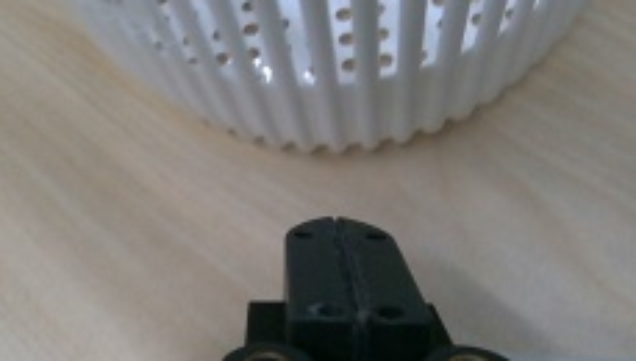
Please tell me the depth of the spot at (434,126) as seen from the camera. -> Estimated at 0.141 metres.
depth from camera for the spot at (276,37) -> Somewhere near 0.108 metres.
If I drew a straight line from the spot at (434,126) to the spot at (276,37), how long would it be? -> Estimated: 0.049 metres.
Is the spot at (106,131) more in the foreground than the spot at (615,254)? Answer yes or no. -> no
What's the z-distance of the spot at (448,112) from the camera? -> 0.141 metres from the camera.
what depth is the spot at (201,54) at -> 0.118 metres, roughly.
